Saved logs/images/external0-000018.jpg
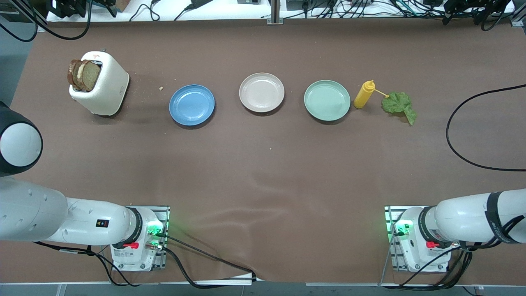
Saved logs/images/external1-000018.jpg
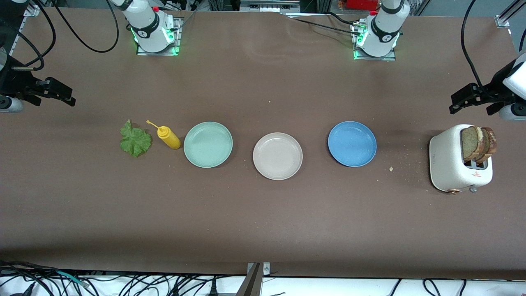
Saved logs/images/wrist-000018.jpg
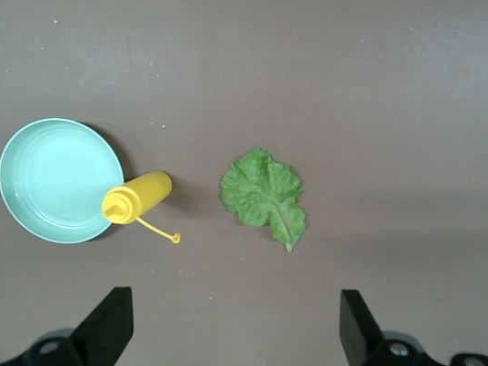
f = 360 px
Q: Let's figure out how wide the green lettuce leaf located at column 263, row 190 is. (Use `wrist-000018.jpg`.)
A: 0.144m.
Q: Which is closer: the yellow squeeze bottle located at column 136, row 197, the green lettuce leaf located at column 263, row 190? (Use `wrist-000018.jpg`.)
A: The yellow squeeze bottle.
